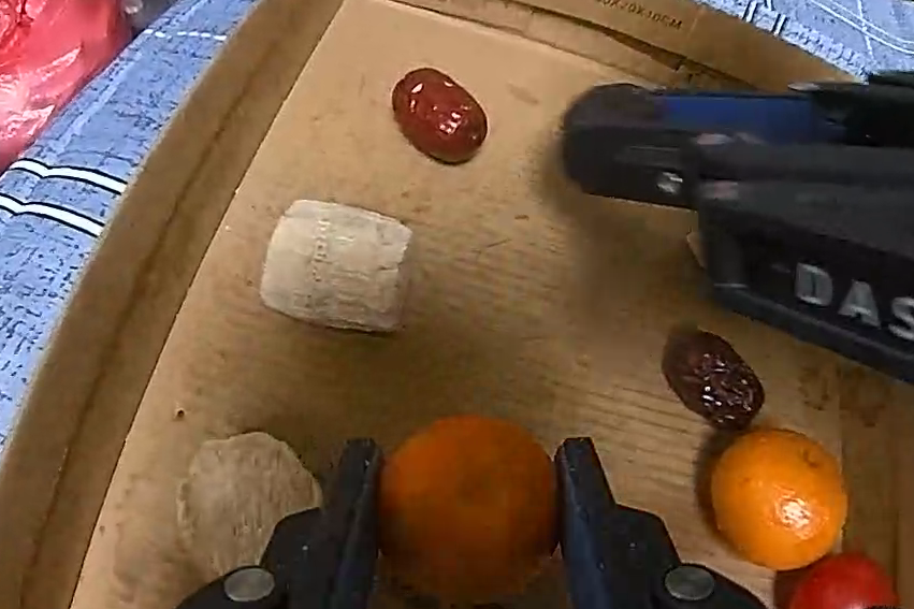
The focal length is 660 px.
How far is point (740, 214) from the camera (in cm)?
7.9
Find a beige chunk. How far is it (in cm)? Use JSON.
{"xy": [333, 262], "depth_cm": 13.9}
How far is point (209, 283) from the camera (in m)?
0.158
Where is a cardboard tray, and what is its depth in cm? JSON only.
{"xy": [548, 295], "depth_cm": 17.6}
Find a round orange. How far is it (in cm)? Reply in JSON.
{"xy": [781, 504], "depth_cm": 13.1}
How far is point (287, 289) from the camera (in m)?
0.141
